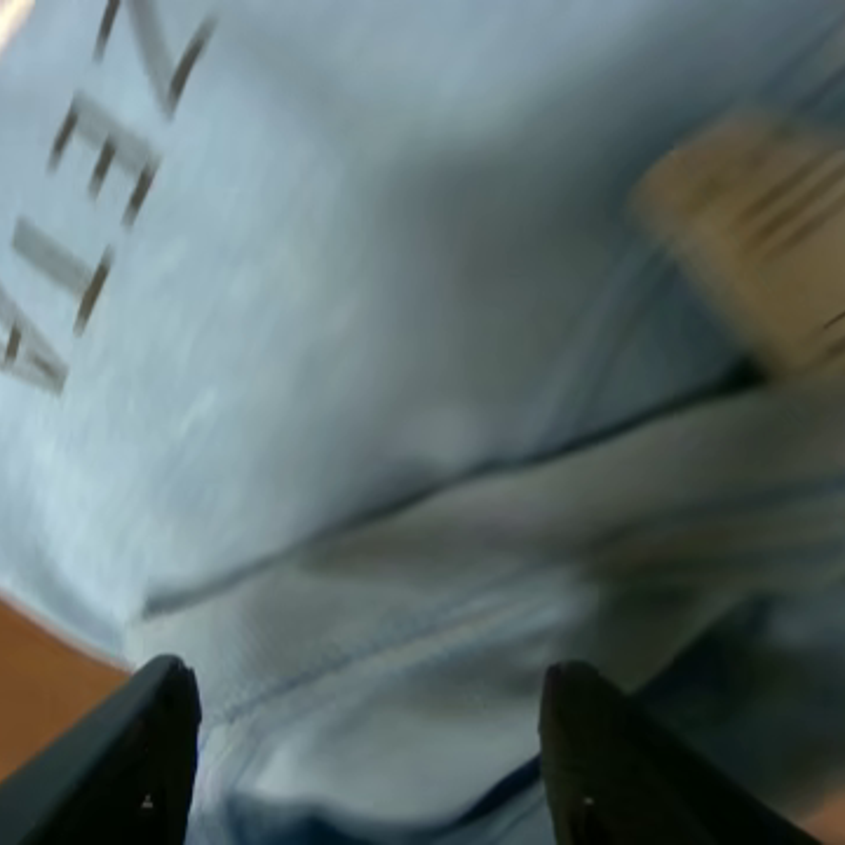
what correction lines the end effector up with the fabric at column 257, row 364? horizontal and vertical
Correction is 0.6 inches to the left and 1.4 inches up.
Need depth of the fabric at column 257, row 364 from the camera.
I'd say 4.1 inches.
